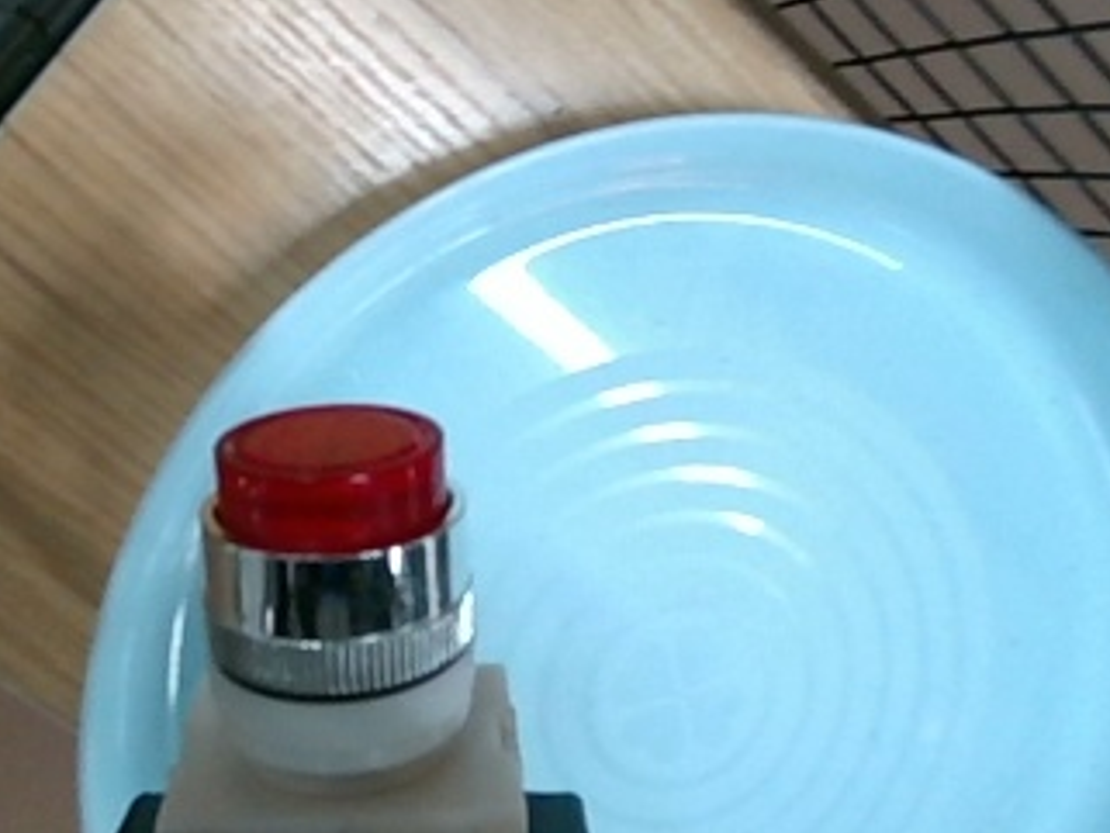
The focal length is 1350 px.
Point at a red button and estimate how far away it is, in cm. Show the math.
Pixel: (312, 478)
Opposite edges: (219, 480), (444, 480)
Span in pixels = 444 − 219 = 225 px
Real span ≈ 2.2 cm
Distance from the camera = focal length × real span / span in pixels = 1350 × 2.2 / 225 = 13.2 cm
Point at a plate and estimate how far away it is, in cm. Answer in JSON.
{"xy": [859, 523], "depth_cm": 22.0}
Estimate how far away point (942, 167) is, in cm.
19.7
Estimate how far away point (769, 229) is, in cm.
20.2
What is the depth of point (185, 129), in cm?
19.3
